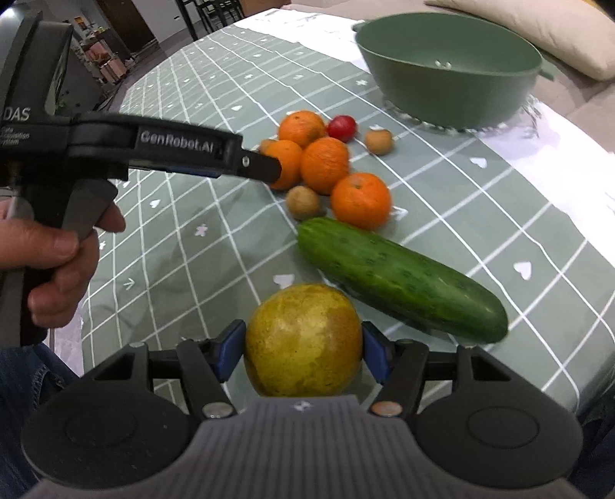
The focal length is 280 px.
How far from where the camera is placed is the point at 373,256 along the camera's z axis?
16.2 cm

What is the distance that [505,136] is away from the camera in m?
0.21

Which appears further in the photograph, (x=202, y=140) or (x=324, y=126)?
(x=324, y=126)

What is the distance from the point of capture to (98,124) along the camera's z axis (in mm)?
88

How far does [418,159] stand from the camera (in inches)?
9.00

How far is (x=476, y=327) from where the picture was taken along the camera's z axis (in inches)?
5.18

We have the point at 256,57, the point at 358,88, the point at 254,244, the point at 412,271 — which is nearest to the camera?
the point at 412,271

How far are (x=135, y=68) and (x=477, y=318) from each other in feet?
16.30

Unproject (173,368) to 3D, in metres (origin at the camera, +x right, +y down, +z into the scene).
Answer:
(-0.043, 0.036, 0.084)

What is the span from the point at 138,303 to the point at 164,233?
0.08 meters

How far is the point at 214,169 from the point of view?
0.13 m

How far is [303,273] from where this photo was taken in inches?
8.19

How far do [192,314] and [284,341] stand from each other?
0.14m

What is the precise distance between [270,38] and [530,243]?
2.098 ft

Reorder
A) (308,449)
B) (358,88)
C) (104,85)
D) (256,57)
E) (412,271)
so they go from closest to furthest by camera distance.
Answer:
(308,449)
(412,271)
(358,88)
(256,57)
(104,85)

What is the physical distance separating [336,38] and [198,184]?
14.99 inches

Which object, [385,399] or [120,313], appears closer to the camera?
[385,399]

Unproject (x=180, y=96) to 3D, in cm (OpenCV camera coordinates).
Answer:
(-24.3, -32.3, 47.1)

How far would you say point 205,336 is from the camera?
0.21m

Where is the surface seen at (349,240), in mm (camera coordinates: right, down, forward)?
(29, -11, 173)

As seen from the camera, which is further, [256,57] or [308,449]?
[256,57]

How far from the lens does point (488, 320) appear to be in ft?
0.42

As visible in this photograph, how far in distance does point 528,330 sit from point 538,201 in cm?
11.2
